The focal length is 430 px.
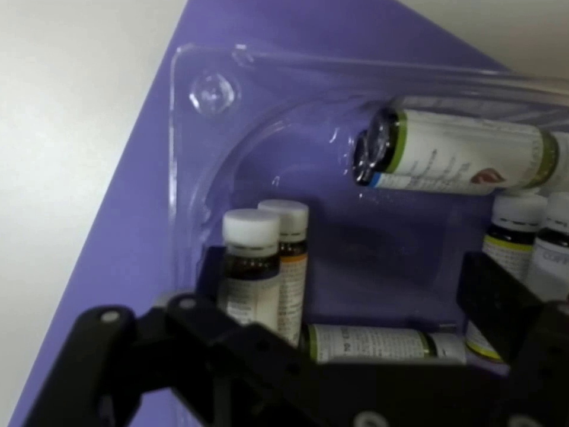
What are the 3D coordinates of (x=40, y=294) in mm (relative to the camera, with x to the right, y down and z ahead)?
(-114, 38, 199)

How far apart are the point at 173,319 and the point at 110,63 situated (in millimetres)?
122

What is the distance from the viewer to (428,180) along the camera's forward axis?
17.4 centimetres

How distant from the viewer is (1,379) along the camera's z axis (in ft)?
0.68

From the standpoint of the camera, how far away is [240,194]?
0.20 meters

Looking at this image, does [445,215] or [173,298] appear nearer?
[173,298]

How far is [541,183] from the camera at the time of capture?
185mm

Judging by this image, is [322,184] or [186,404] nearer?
[186,404]

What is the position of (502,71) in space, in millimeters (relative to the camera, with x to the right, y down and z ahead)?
(98, -64, 200)

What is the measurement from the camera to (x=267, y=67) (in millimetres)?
186

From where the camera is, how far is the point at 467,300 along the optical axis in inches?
6.18

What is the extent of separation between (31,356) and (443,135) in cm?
21.1

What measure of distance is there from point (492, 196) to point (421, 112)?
0.233ft

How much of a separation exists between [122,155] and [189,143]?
0.096ft

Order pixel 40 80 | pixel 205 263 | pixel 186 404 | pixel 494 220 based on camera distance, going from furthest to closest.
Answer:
pixel 494 220
pixel 40 80
pixel 205 263
pixel 186 404

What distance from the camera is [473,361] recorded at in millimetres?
217

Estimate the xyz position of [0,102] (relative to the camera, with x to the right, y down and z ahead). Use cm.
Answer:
(-11.8, -4.6, 17.6)

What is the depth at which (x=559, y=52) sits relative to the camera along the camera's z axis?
20.2cm

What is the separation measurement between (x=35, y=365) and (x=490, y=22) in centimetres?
26.4

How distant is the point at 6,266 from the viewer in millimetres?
193

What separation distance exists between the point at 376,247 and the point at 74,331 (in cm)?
14.7

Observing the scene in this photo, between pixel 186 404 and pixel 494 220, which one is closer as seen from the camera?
pixel 186 404

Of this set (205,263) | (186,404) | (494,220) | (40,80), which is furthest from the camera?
(494,220)
